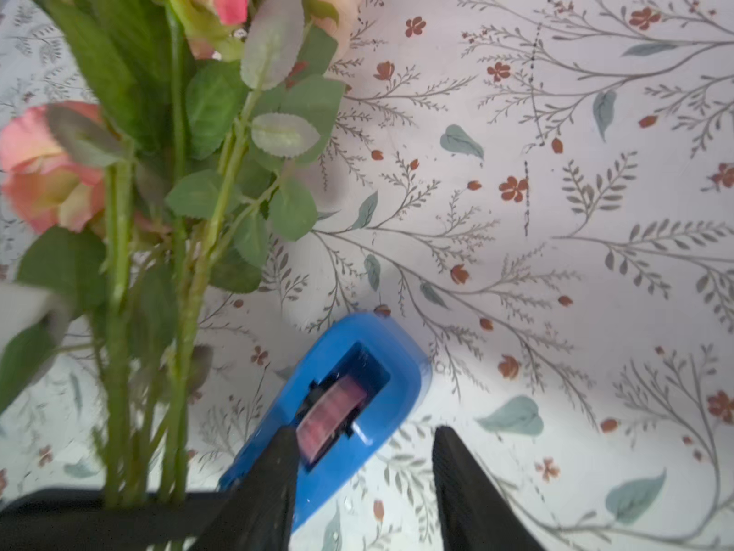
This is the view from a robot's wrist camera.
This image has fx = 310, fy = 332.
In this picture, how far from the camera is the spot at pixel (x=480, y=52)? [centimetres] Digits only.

21.7

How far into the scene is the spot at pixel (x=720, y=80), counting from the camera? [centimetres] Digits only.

18.2

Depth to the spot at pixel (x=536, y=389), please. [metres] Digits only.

0.172

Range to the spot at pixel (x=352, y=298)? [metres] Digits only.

0.204

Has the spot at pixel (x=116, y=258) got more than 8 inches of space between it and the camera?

no

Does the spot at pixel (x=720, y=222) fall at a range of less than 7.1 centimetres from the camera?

no

